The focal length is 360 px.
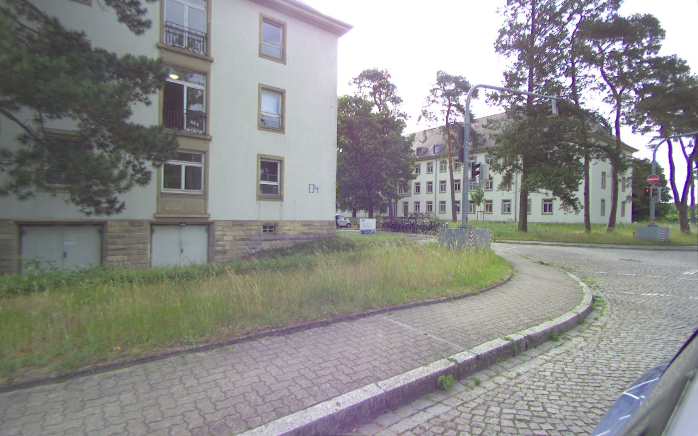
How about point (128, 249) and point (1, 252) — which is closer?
point (1, 252)

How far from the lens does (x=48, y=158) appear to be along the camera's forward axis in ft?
24.9

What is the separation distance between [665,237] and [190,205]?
27082 mm

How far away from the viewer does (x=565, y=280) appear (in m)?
8.75

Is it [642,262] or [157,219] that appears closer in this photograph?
[642,262]

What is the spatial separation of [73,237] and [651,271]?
1988cm

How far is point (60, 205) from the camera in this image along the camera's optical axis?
13415 mm

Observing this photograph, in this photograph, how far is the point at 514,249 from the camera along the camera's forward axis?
57.2 ft

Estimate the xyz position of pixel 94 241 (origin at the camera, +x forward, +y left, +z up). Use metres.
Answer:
(14.37, 9.97, -1.04)

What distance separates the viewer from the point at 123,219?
14.6m

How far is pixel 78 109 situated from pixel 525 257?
14050 millimetres

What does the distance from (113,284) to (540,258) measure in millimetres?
13363

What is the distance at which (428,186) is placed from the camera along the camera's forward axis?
218ft

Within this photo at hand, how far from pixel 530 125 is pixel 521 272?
1787 cm

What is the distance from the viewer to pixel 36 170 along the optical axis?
7511 mm

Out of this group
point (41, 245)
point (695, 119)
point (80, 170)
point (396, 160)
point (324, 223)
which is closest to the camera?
point (80, 170)

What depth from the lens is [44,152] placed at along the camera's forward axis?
7.65 meters

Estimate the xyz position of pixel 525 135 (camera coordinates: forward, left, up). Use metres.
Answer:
(24.96, -12.50, 5.23)

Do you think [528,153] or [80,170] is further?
[528,153]

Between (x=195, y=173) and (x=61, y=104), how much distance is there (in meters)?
12.7

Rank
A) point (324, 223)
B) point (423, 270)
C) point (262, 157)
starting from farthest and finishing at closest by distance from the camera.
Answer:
point (324, 223)
point (262, 157)
point (423, 270)

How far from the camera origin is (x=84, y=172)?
7.54 metres

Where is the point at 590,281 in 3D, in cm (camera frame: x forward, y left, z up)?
(927, -632, -168)
